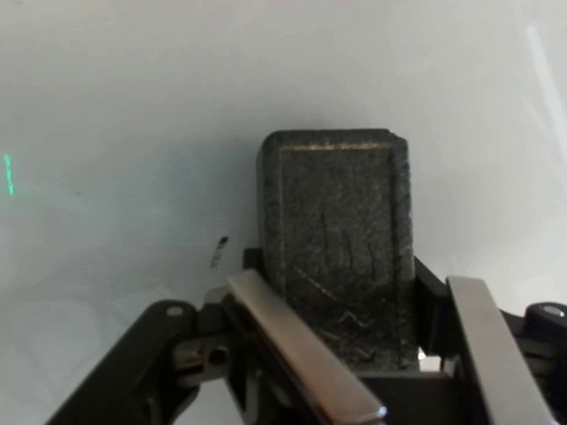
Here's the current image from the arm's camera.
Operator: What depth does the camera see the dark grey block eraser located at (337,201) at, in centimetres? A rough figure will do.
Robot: Close to 14cm.
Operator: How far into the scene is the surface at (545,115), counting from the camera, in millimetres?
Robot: Roughly 192mm from the viewpoint.
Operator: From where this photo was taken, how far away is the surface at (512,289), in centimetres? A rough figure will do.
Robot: The depth is 19cm.
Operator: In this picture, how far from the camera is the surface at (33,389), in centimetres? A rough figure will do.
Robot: I'd estimate 16cm.
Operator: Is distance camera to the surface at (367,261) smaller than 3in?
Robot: no
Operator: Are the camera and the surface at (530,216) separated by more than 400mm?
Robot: no
